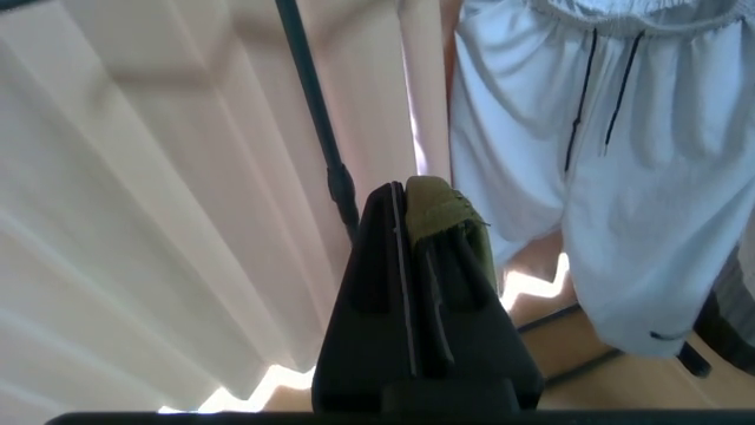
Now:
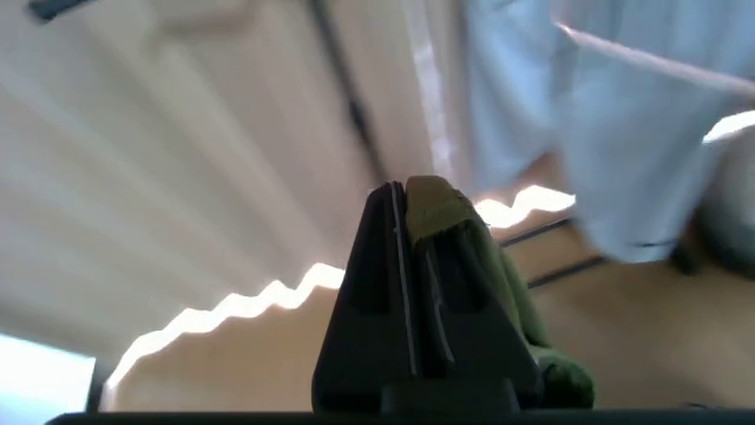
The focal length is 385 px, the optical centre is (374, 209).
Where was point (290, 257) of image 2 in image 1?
[251, 353]
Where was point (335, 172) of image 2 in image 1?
[307, 251]
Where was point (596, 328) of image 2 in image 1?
out of view
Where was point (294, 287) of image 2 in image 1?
[247, 388]
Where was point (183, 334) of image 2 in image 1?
out of view
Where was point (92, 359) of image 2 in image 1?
out of view
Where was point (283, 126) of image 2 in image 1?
[251, 195]
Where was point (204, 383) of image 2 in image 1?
out of view
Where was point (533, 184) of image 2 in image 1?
[522, 271]
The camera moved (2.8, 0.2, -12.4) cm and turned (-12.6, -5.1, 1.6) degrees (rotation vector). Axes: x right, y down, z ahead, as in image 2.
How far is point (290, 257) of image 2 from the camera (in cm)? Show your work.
In image 1: (251, 353)
Lens distortion: small
Without the rotation = (251, 353) rotated by (12.6, 5.1, -1.6) degrees = (296, 263)
Shift in x = 296 − 290 = 6 px, too small to triangulate
Estimated depth ≈ 127.2 cm
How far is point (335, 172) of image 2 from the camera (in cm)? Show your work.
In image 1: (307, 251)
Lens distortion: small
Without the rotation = (307, 251) rotated by (12.6, 5.1, -1.6) degrees = (342, 167)
Shift in x = 342 − 335 = 7 px, too small to triangulate
Estimated depth ≈ 97.9 cm
